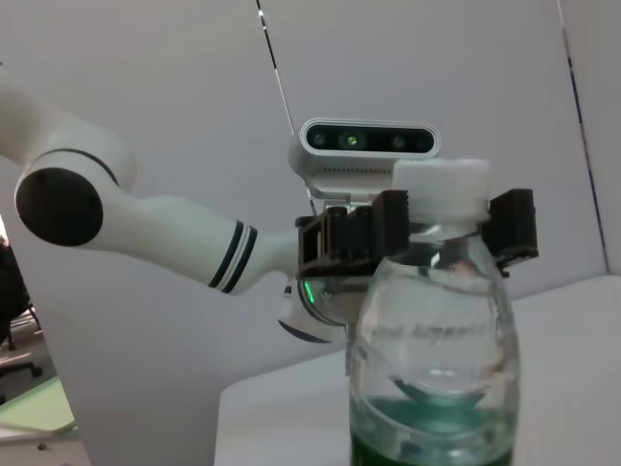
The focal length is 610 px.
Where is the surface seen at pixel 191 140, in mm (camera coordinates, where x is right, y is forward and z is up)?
(-162, 837, 125)

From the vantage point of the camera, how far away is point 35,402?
1282 mm

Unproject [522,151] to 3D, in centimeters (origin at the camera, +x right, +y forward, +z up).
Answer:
(30.5, 88.6, 11.7)

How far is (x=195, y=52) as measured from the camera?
0.818 m

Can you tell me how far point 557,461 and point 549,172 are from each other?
1.606ft

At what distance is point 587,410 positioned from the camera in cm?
58.3

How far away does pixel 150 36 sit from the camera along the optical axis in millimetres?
809

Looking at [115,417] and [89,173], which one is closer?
[89,173]

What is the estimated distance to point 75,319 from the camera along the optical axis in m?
0.857

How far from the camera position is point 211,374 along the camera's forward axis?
2.925 ft

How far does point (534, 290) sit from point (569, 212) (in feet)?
0.416

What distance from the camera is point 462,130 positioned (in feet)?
2.859

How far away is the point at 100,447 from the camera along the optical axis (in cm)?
89.2

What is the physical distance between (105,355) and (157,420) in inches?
4.77

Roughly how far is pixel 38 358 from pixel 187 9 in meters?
3.621

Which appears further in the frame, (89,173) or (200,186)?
(200,186)
